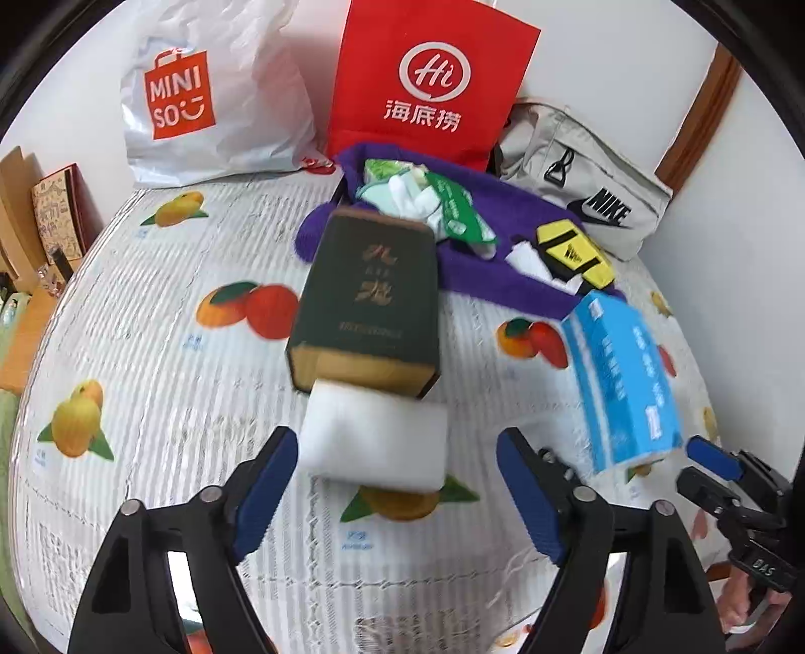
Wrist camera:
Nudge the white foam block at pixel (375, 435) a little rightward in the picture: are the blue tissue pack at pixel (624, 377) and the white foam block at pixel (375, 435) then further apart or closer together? Closer together
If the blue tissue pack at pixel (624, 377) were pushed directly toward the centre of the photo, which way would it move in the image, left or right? Left
